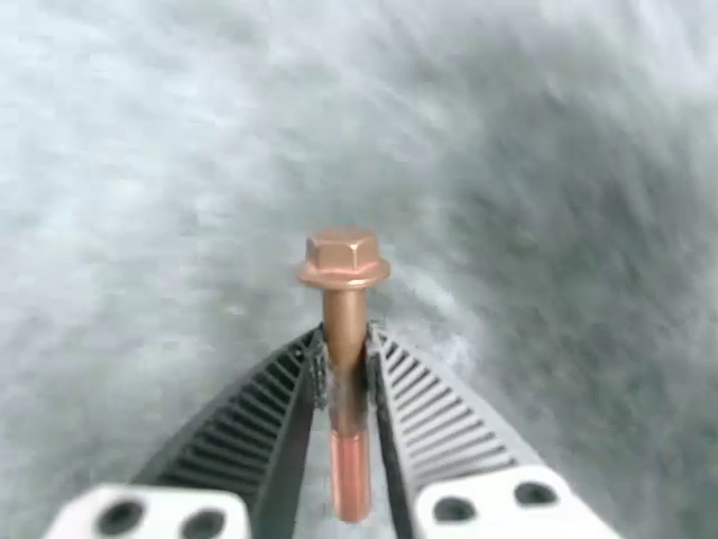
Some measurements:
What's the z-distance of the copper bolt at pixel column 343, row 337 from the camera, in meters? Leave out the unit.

0.120

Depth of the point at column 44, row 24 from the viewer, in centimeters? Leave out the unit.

21.9

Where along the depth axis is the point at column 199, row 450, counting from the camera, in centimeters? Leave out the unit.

8.7

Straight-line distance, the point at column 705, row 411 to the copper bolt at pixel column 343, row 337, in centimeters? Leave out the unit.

11.3

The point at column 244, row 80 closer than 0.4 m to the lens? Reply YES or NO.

YES

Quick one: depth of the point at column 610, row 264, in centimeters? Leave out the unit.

16.0

